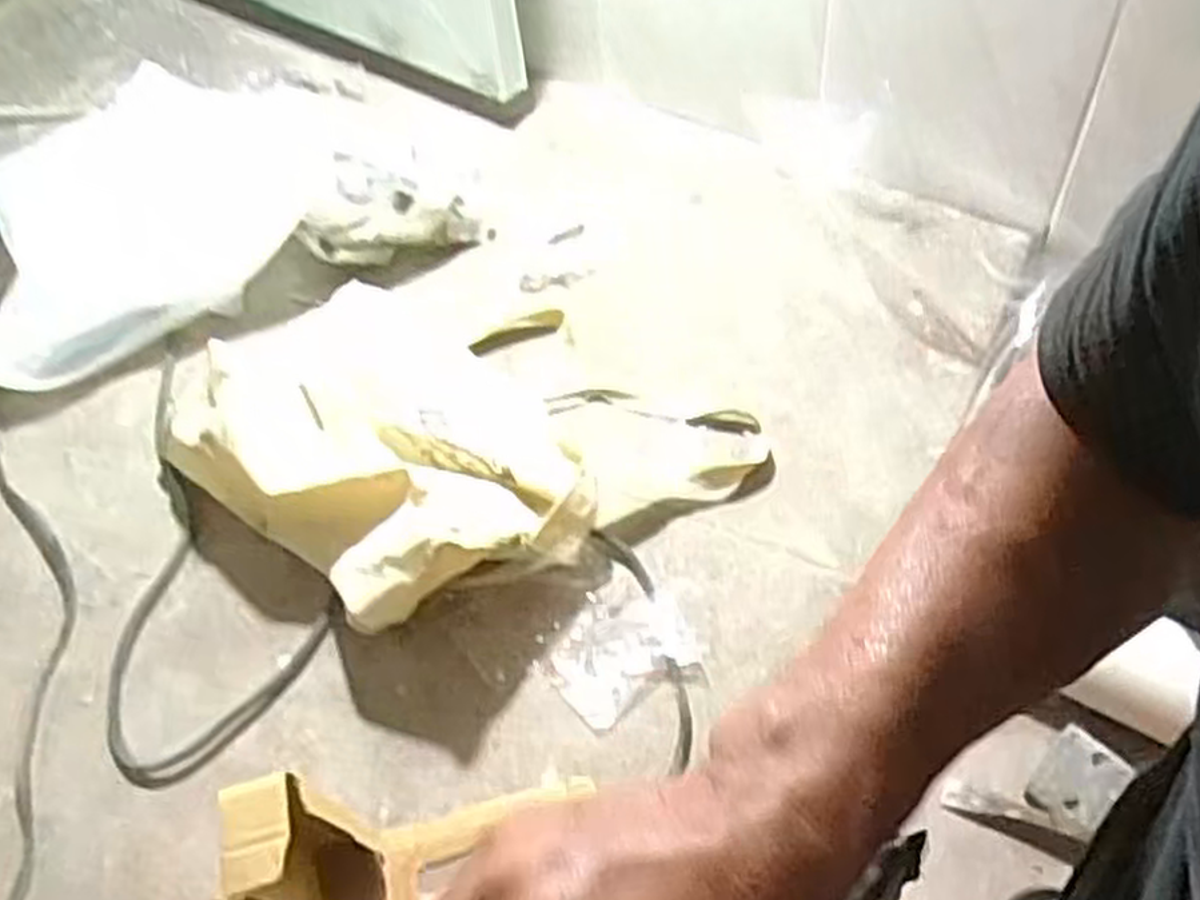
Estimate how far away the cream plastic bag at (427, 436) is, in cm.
85.0
